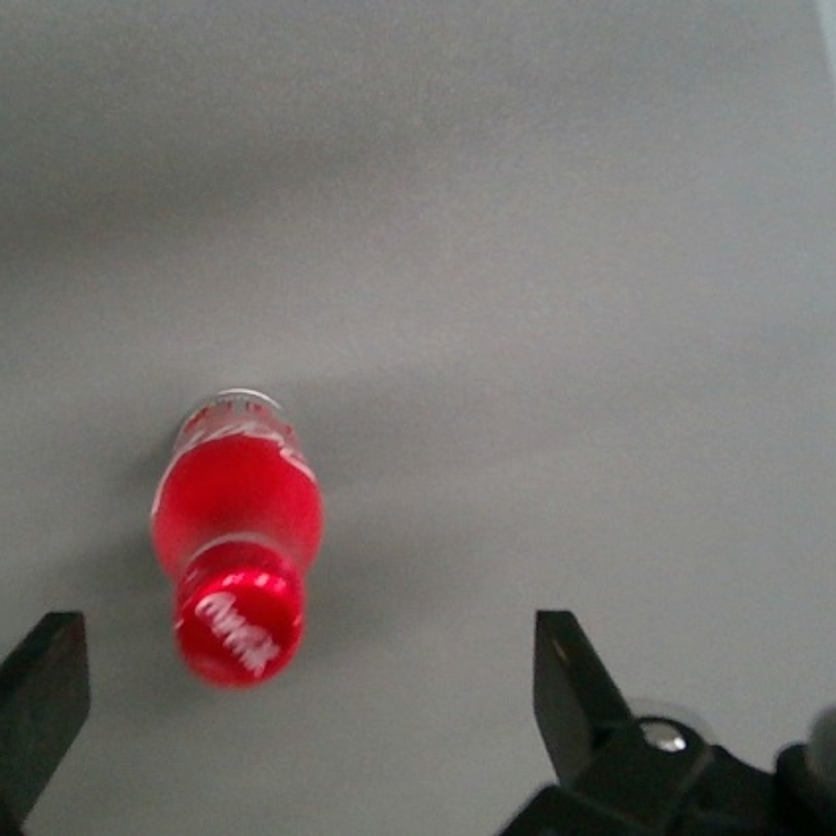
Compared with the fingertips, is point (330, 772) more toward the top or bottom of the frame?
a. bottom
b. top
a. bottom
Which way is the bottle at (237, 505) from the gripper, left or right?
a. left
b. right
a. left
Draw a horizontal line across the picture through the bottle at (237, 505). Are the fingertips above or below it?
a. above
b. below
b. below
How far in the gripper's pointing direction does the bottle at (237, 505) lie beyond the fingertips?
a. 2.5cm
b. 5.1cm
b. 5.1cm
